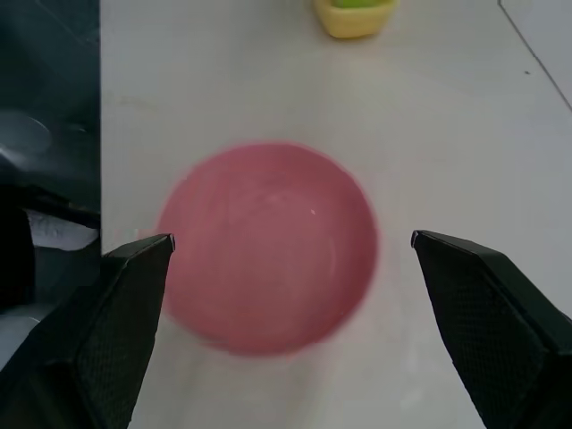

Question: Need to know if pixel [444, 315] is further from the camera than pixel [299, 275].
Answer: nope

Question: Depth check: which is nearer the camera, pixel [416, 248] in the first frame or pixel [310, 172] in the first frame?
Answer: pixel [416, 248] in the first frame

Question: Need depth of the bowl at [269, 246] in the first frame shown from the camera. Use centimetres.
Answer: about 24.1 cm

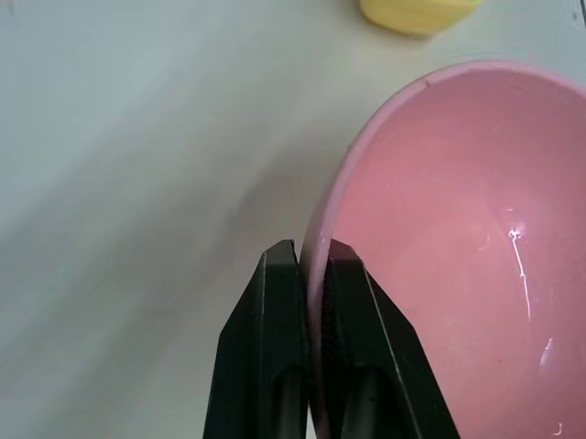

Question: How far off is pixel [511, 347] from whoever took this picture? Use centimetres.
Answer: about 14.4 cm

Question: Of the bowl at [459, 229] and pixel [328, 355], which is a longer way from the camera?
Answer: the bowl at [459, 229]

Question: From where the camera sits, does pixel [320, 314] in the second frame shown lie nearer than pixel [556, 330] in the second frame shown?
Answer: yep

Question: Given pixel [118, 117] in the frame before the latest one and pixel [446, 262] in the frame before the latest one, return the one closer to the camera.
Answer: pixel [446, 262] in the frame before the latest one

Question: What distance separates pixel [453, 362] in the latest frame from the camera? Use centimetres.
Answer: about 13.6 cm

